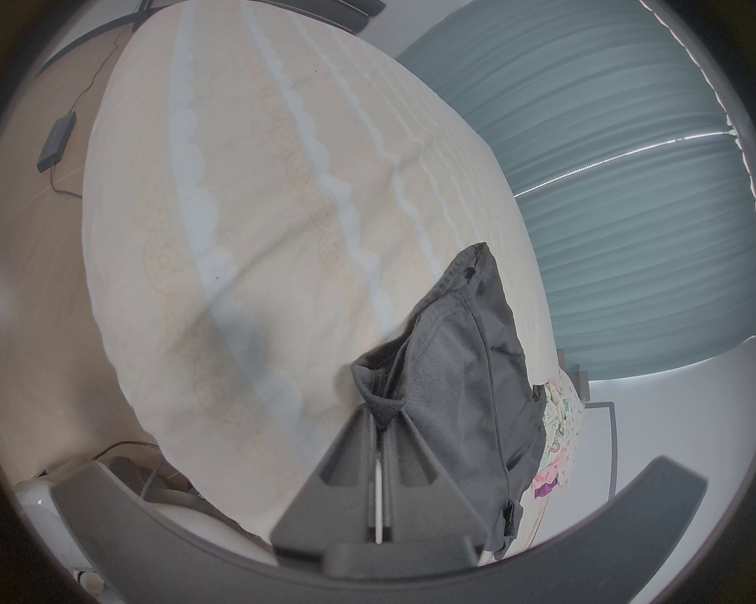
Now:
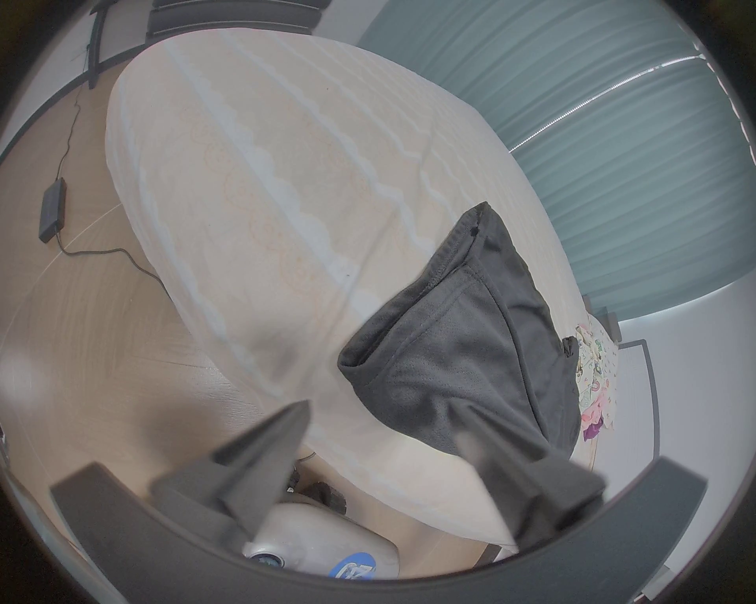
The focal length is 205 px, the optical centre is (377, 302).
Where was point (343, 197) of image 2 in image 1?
[263, 178]
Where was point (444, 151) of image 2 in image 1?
[436, 167]
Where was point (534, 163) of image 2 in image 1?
[537, 211]
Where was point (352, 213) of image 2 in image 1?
[265, 199]
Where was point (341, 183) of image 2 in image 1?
[269, 162]
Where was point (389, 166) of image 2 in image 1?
[351, 159]
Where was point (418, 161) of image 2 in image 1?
[396, 164]
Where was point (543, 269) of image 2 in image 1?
[523, 317]
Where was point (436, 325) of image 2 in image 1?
moved
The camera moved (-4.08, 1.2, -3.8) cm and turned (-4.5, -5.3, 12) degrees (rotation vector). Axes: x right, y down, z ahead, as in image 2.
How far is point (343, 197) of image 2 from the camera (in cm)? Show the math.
In image 1: (263, 178)
Lens distortion: too large to triangulate
Estimated depth ≈ 12.5 cm
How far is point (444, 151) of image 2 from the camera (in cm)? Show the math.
In image 1: (436, 167)
Lens distortion: too large to triangulate
Estimated depth ≈ 24.8 cm
